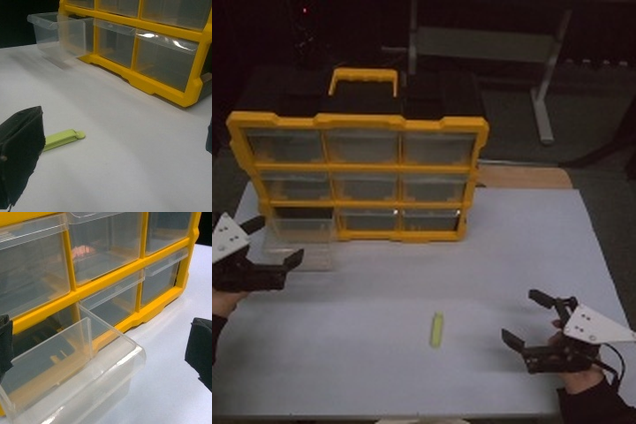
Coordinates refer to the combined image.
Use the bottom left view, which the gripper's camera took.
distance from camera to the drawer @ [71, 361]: 23.3 cm
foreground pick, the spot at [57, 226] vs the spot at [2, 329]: the spot at [2, 329]
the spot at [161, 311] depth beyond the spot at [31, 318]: 19.2 cm
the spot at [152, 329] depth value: 34.2 cm
